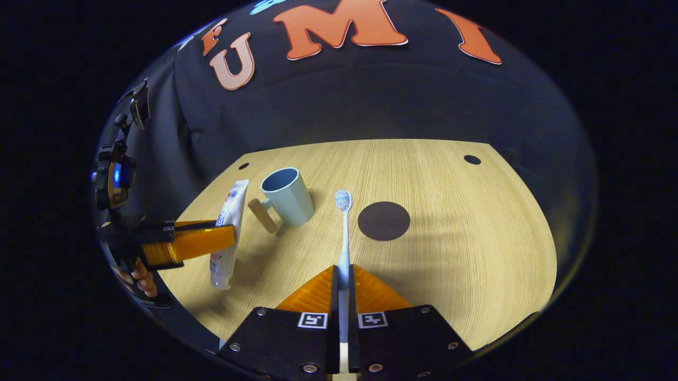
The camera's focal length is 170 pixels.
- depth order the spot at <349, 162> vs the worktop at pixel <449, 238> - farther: The spot at <349, 162>
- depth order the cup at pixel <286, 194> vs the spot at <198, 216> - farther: The spot at <198, 216>
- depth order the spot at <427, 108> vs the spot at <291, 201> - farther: The spot at <427, 108>
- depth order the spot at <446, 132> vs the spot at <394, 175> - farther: The spot at <446, 132>
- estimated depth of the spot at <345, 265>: 137 mm
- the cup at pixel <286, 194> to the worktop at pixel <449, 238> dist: 293 mm
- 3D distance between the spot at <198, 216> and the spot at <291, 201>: 453 mm
